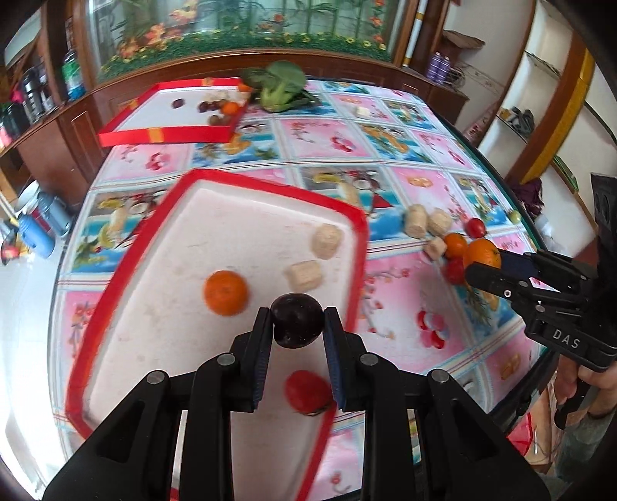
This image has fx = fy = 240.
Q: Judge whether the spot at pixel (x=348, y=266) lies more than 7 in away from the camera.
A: Yes
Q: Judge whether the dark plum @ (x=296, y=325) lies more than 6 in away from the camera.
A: No
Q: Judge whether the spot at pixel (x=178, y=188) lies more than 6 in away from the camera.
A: Yes
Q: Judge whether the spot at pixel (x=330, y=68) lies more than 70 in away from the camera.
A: No
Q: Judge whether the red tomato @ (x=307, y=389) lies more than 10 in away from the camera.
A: No
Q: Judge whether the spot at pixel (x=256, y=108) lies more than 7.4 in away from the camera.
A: Yes
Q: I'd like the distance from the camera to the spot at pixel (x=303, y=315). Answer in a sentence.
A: The spot at pixel (x=303, y=315) has a depth from the camera of 4 in.
